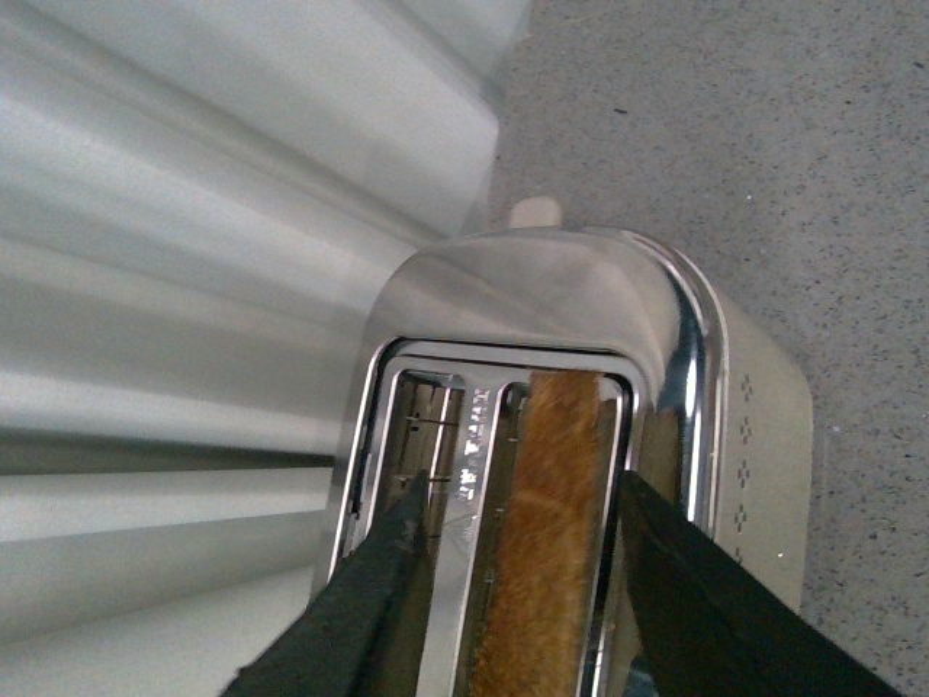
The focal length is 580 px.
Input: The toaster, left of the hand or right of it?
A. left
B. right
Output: B
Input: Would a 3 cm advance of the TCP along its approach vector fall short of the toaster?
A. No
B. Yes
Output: B
